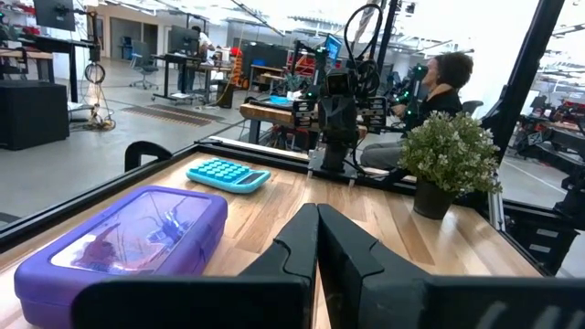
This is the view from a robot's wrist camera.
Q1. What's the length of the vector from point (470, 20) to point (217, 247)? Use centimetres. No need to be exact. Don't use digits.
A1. five hundred twenty-two centimetres

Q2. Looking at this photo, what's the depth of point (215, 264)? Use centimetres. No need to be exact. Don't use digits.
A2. thirty-eight centimetres

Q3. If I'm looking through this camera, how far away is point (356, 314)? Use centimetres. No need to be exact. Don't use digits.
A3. six centimetres

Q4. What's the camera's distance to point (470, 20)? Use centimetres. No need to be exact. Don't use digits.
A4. four hundred twenty-nine centimetres

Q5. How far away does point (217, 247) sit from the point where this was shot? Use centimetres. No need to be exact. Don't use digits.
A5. forty-two centimetres

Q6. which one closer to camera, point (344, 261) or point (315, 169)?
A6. point (344, 261)

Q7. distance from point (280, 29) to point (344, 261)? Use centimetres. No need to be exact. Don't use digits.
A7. five hundred twenty-eight centimetres

